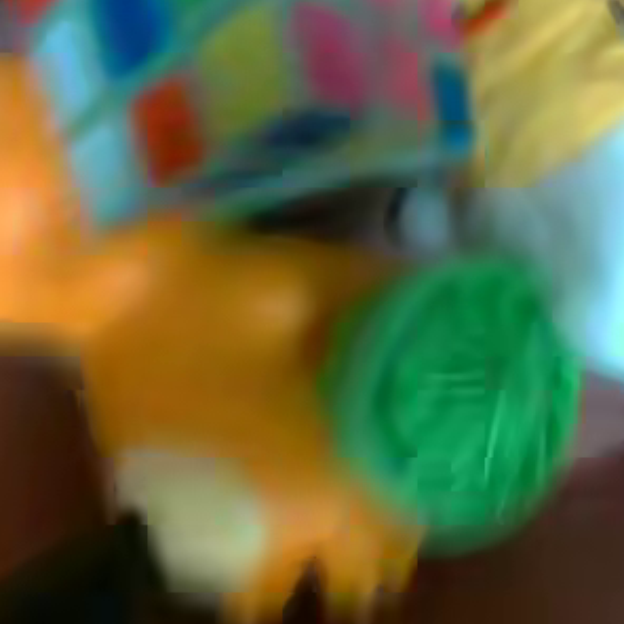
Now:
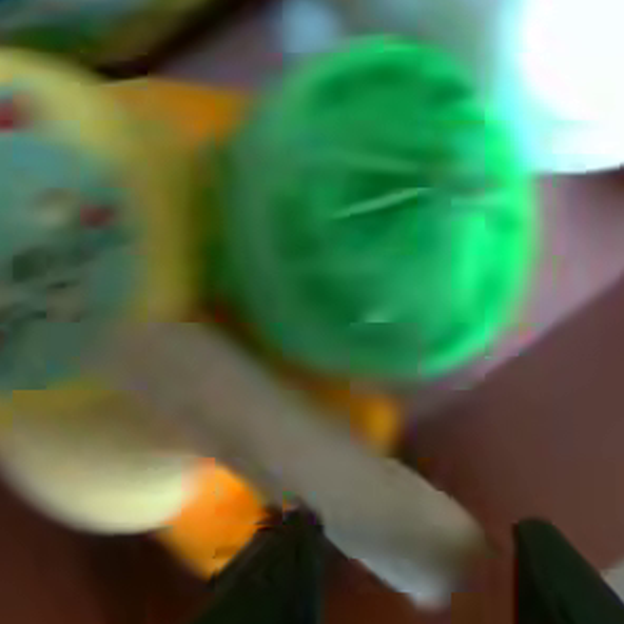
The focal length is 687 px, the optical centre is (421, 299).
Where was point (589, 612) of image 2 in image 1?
on the gripper
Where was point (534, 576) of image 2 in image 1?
on the gripper
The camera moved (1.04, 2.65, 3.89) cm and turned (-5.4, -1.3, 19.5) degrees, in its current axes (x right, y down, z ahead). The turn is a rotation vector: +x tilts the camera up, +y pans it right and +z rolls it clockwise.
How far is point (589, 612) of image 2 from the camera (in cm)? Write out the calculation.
In image 1: it moves with the camera, so can't triangulate
Depth ≈ 6.6 cm
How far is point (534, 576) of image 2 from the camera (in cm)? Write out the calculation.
In image 1: it moves with the camera, so can't triangulate
Depth ≈ 7.7 cm
